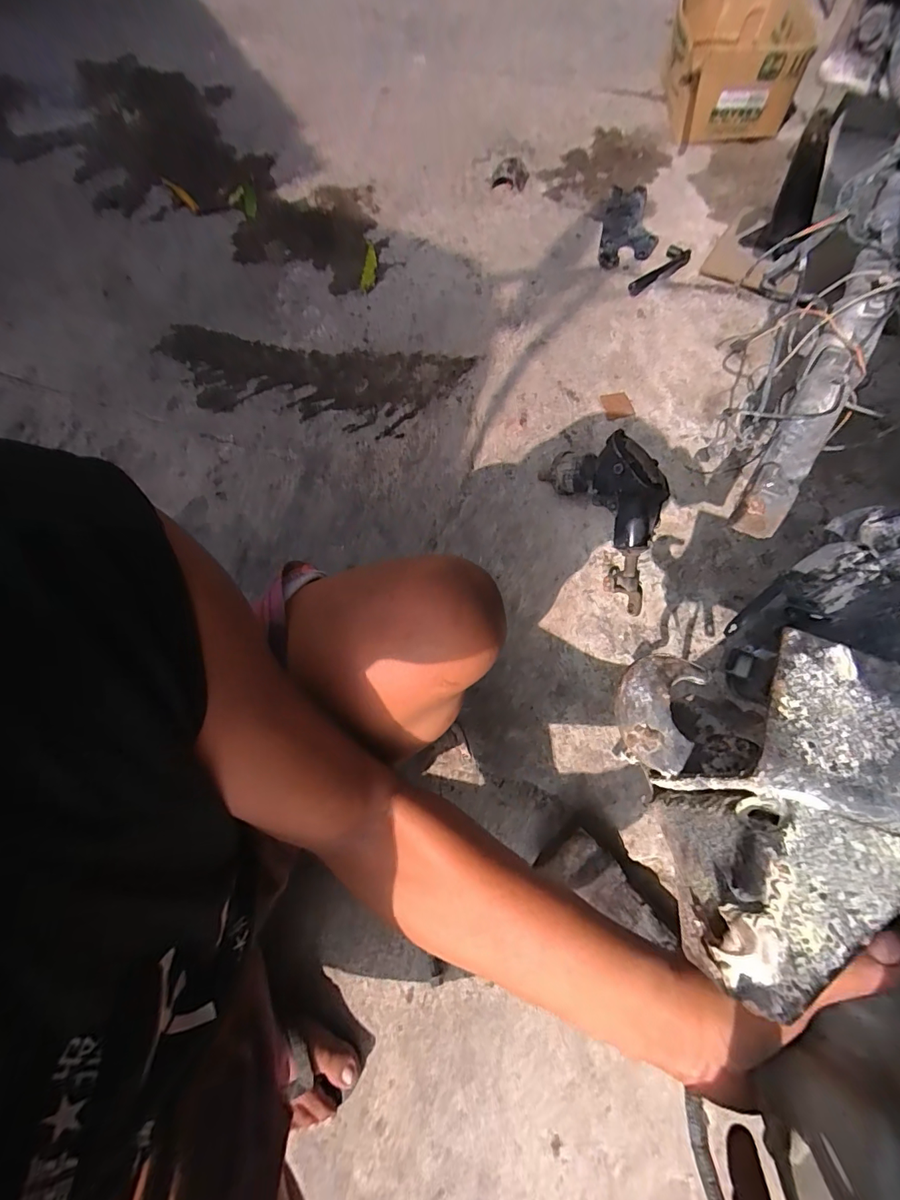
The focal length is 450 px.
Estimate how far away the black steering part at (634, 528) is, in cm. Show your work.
Opposite edges: (551, 464), (641, 608)
True size ~ 24.2 cm
Size in pixels = sqrt((641 - 551)**2 + (608 - 464)**2) = 170 px
Depth = focal length * true size / size in pixels = 450 * 24.2 / 170 = 64.1 cm
